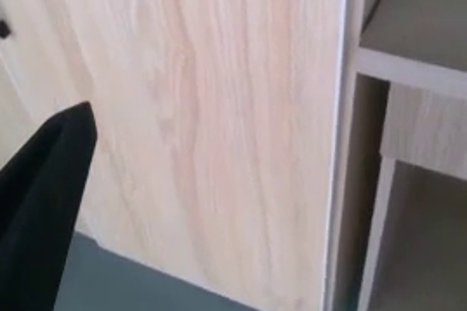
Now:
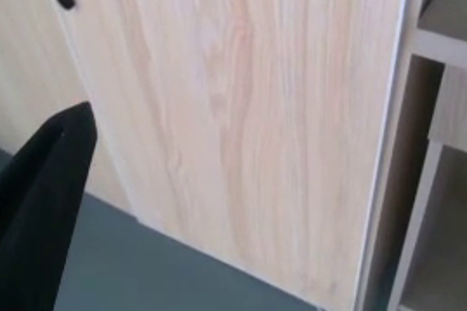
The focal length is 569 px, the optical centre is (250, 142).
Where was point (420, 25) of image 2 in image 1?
[362, 43]
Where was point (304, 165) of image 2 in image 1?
[259, 185]
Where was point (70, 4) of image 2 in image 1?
[5, 32]
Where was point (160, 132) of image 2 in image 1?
[111, 158]
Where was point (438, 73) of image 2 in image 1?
[384, 91]
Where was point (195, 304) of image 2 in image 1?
out of view
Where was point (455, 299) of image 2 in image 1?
[422, 305]
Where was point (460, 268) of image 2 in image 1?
[426, 273]
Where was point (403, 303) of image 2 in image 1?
out of view
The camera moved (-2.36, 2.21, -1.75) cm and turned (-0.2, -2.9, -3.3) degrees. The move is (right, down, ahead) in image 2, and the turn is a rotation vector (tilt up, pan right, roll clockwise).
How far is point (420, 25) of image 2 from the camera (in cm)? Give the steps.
In image 1: (362, 43)
Lens distortion: small
Without the rotation = (362, 43) rotated by (0.2, 2.9, 3.3) degrees = (398, 47)
Parallax in x = 398 - 420 = -22 px
Pixels from centre = 398 - 250 = 148 px
Depth = (focal length × move right - pixels from centre × move ahead) / parallax = (569 × (-2.36) - 148 × (-1.75)) / (-22) = (-1342.84 - (-259)) / (-22) = -1083.84 / (-22) = 49.3 cm
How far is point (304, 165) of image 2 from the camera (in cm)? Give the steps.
In image 1: (259, 185)
Lens distortion: small
Without the rotation = (259, 185) rotated by (0.2, 2.9, 3.3) degrees = (285, 184)
Parallax in x = 285 - 304 = -19 px
Pixels from centre = 285 - 250 = 35 px
Depth = (focal length × move right - pixels from centre × move ahead) / parallax = (569 × (-2.36) - 35 × (-1.75)) / (-19) = (-1342.84 - (-61.25)) / (-19) = -1281.59 / (-19) = 67.5 cm
